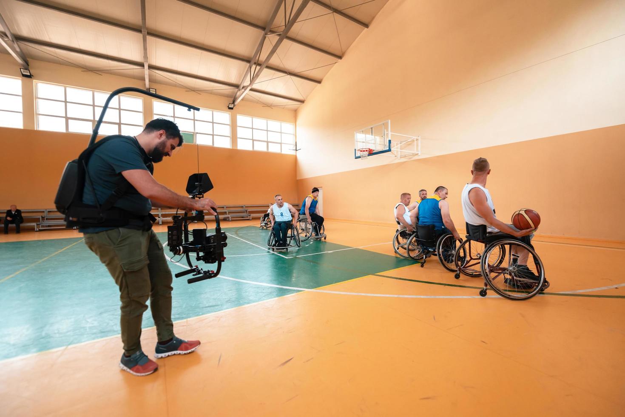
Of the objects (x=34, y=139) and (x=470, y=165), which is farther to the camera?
(x=34, y=139)

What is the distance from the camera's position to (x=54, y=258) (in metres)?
4.73

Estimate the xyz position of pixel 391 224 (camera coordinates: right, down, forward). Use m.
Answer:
(3.02, 0.63, 9.66)

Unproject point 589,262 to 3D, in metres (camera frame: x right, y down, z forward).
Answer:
(4.16, 0.81, 3.80)

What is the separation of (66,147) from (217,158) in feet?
20.1

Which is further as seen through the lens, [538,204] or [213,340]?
[538,204]

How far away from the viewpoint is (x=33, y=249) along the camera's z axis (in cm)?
571

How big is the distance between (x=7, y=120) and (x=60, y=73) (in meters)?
2.73

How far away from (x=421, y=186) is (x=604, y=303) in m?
6.76

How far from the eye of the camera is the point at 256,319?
222 centimetres

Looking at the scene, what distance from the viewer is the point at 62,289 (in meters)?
3.02

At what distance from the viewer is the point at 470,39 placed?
24.4 ft

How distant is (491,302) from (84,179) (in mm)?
3347

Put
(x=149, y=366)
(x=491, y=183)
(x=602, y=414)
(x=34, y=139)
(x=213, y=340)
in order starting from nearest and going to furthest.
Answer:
1. (x=602, y=414)
2. (x=149, y=366)
3. (x=213, y=340)
4. (x=491, y=183)
5. (x=34, y=139)

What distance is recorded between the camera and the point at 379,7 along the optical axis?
1013cm

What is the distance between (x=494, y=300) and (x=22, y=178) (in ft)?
51.2

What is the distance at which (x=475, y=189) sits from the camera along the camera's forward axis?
8.47 feet

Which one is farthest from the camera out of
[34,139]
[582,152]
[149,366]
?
[34,139]

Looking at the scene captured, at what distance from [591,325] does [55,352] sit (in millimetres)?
3991

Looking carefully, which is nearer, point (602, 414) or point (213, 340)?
point (602, 414)

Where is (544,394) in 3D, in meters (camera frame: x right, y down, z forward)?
(1.20, 0.96, 1.31)

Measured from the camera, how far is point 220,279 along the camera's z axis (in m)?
3.34

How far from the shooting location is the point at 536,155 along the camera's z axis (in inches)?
248
